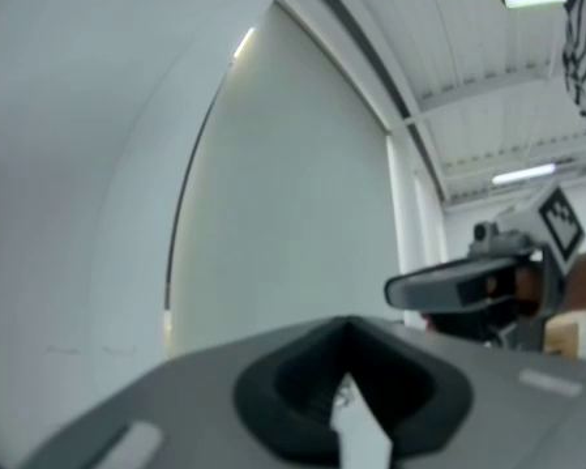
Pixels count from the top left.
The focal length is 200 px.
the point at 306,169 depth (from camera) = 72 cm.
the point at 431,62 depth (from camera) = 104 cm.
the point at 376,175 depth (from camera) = 126 cm.
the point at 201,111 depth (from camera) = 36 cm.
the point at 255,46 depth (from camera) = 59 cm.
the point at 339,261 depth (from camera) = 78 cm.
